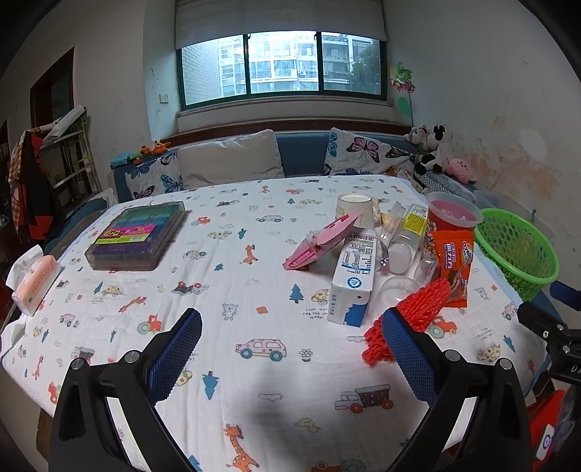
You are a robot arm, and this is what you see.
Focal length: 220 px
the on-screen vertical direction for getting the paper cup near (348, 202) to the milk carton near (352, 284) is down
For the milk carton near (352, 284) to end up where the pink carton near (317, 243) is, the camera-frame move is 1.2 inches to the left, 1.6 inches up and 0.8 inches forward.
